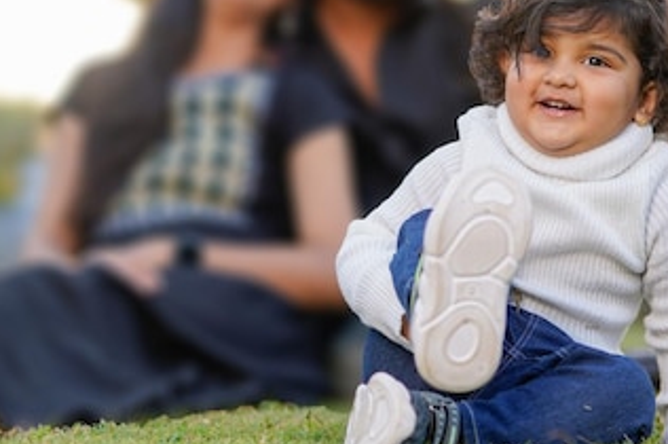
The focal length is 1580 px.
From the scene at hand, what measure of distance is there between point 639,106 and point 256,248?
2439 mm

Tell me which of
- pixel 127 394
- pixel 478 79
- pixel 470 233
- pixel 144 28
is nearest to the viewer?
pixel 470 233

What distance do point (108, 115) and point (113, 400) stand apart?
1083mm

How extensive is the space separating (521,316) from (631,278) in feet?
0.60

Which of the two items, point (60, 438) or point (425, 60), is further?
point (425, 60)

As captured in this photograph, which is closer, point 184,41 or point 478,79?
point 478,79

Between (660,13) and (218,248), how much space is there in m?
2.48

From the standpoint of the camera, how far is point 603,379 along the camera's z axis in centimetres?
242

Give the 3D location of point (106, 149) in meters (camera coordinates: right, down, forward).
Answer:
(-0.73, -0.23, 5.08)

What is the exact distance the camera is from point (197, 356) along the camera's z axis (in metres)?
4.68

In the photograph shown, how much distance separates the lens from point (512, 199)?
2.25 m

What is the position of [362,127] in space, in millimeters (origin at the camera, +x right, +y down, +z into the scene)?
(91, -301, 5066)

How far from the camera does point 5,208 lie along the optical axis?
1420 centimetres

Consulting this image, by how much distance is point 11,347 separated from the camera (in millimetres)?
4531

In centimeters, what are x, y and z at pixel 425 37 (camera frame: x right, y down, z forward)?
(30, -61, 522)

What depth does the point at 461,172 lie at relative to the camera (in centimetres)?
233

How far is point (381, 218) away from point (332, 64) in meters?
2.72

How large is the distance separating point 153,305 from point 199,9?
1143 mm

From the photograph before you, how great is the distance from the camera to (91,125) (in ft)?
17.0

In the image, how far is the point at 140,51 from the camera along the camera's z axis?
5.23 metres

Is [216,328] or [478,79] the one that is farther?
[216,328]

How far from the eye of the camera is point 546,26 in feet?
8.06

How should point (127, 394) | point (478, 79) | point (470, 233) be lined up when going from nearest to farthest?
point (470, 233) → point (478, 79) → point (127, 394)
